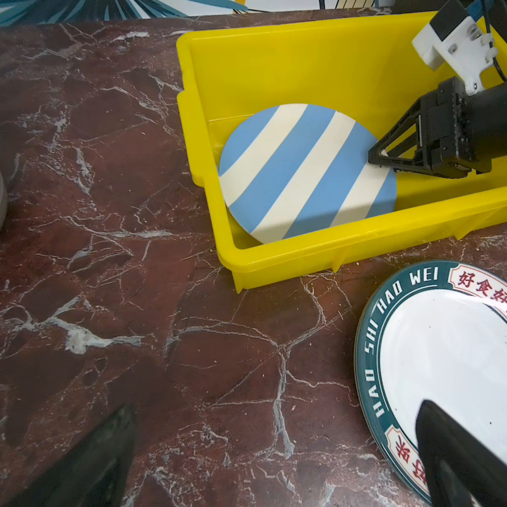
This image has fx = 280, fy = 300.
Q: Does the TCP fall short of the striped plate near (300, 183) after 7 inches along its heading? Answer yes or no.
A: Yes
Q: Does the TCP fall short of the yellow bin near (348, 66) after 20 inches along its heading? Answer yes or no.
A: No
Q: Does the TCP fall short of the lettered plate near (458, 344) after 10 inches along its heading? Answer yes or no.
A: No
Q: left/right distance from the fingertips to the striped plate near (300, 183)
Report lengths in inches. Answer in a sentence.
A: Measured sideways from the fingers, the position of the striped plate near (300, 183) is 1.2 inches to the right.
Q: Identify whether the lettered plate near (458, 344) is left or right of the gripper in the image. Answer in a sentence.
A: Horizontally, the lettered plate near (458, 344) is offset from the gripper to the right.
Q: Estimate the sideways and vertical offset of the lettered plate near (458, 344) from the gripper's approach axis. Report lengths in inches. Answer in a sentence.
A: The in-plane displacement from the gripper axis to the lettered plate near (458, 344) amounts to 7.2 inches to the right and 4.5 inches down.
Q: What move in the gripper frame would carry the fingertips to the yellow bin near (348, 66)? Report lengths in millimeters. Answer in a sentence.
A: The TCP reaches the yellow bin near (348, 66) after a tool-frame translation of 95 millimeters to the right, 123 millimeters up and 351 millimeters forward.
